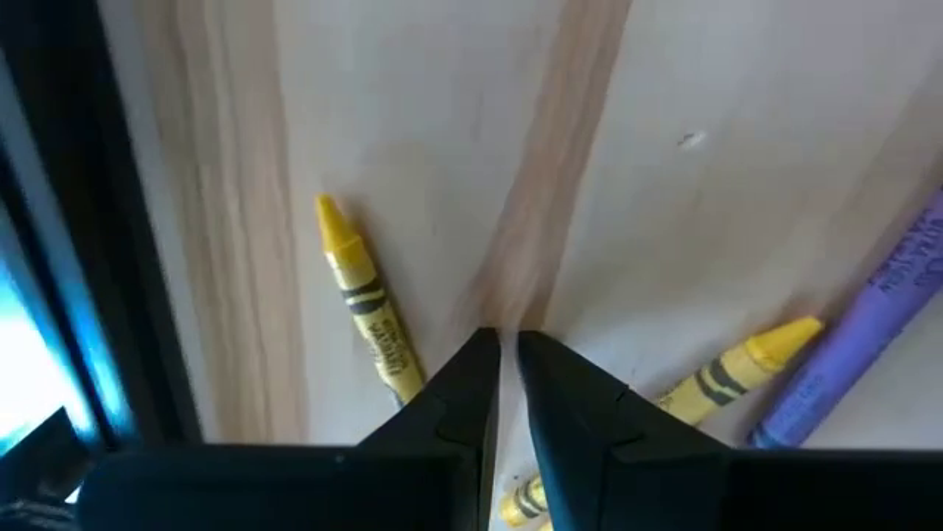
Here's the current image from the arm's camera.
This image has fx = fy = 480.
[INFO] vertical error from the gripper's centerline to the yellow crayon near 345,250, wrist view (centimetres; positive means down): -2.6
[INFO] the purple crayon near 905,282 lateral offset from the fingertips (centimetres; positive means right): 5.9
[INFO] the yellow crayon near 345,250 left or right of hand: left
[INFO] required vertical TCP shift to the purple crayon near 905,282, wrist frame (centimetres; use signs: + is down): -2.8
